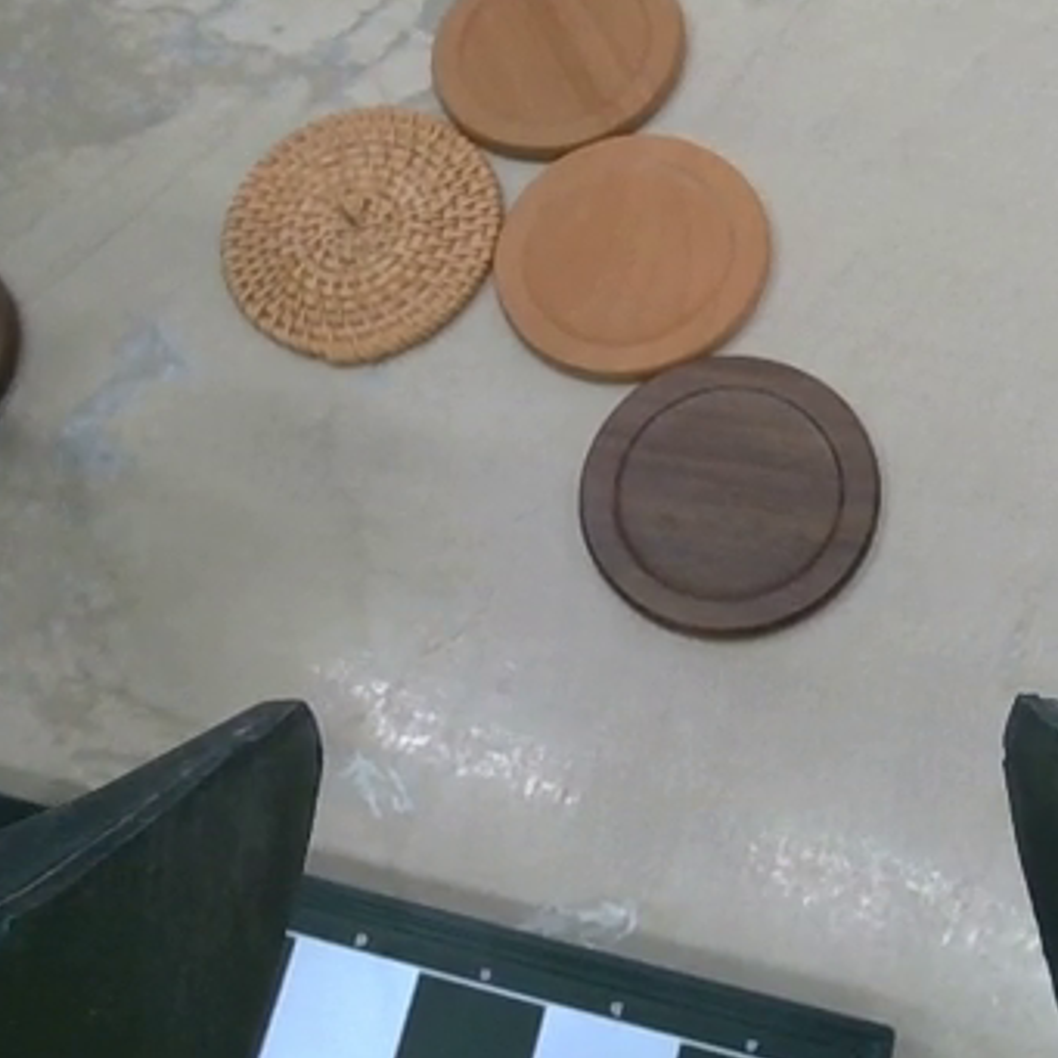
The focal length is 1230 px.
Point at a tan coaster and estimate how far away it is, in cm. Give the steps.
Position in the image: (364, 221)
Edges: (263, 331), (458, 136)
Apparent size = sqrt((458 - 263)^2 + (331 - 136)^2) = 276 px
True size ≈ 9.6 cm
Distance = focal length * true size / apparent size = 1230 * 9.6 / 276 = 42.8 cm
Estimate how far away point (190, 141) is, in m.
0.444
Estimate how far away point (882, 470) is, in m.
0.369
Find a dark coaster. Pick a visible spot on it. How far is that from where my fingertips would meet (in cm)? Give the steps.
Where the fingertips would meet: pixel (655, 728), depth ≈ 14.9 cm
Dark coaster: pixel (727, 482), depth ≈ 36.8 cm
Ahead = object depth - fingertip depth = 36.8 - 14.9 = 21.9 cm
Right of the fingertips ≈ 2.0 cm
Down from the fingertips ≈ -4.7 cm
Distance = sqrt(ahead^2 + right^2 + down^2) = sqrt(21.9^2 + 2.0^2 + (-4.7)^2) = 22.5 cm
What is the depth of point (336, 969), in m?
0.324
